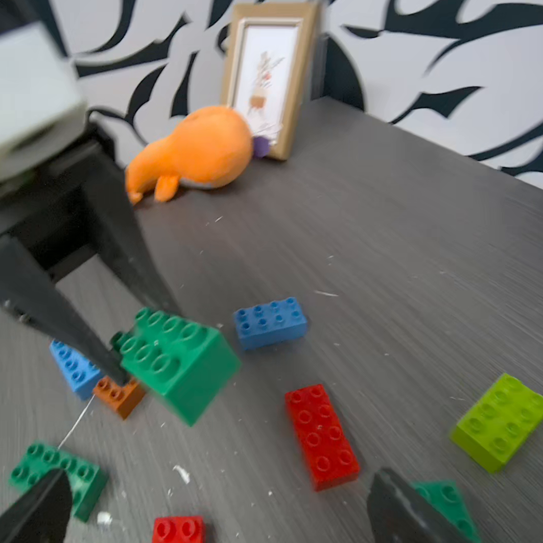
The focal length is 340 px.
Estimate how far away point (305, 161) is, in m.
0.574
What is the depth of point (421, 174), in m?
0.502
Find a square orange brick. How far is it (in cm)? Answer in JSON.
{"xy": [119, 397], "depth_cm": 28.8}
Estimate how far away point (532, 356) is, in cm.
28.6
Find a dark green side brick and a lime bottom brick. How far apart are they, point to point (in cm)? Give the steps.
Dark green side brick: pixel (177, 355), depth: about 14.1 cm
Lime bottom brick: pixel (500, 421), depth: about 23.6 cm
Offset across the image: about 21.8 cm
Depth offset = 23.6 - 14.1 = 9.5 cm
Distance = sqrt(offset across the image^2 + depth offset^2) = sqrt(21.8^2 + 9.5^2) = 23.8 cm
